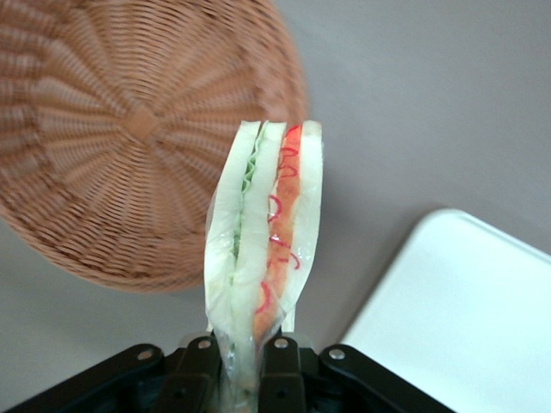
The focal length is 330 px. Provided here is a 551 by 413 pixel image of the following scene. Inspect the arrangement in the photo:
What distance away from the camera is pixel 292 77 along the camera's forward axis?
0.242m

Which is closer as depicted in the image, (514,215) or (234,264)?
(234,264)

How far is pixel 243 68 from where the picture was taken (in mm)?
285

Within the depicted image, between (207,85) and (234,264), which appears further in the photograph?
(207,85)

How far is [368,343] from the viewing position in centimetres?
35.6

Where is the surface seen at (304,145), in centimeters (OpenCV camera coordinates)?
(1.2, -3.0, 15.4)

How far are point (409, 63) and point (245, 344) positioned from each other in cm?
27.3

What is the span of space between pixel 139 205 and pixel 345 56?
0.236 m

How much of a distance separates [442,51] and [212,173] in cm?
22.8

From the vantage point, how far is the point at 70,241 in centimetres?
31.3

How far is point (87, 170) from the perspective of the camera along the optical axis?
0.322 meters

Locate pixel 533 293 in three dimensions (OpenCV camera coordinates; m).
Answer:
(0.253, 0.082, 0.328)

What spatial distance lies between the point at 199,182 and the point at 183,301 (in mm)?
137

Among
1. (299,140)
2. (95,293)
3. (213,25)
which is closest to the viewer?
(299,140)

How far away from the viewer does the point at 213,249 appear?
0.133 meters

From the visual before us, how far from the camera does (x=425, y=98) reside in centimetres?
29.3

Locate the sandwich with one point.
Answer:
[263, 258]

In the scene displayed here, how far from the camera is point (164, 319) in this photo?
14.52 inches
